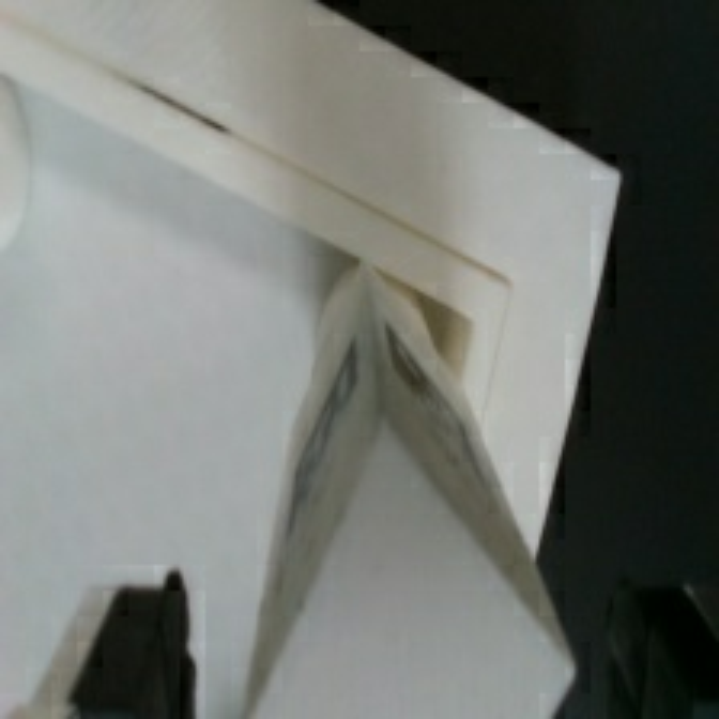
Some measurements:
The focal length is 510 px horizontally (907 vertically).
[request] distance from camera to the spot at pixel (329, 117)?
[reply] It's about 4.5 in away.
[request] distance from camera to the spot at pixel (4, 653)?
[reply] It's about 6.2 in away.
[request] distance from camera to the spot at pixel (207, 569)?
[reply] It's about 6.2 in away.
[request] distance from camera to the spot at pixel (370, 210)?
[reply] It's about 4.6 in away.
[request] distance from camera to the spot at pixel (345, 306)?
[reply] It's about 4.8 in away.
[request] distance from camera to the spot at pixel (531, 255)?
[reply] It's about 4.7 in away.
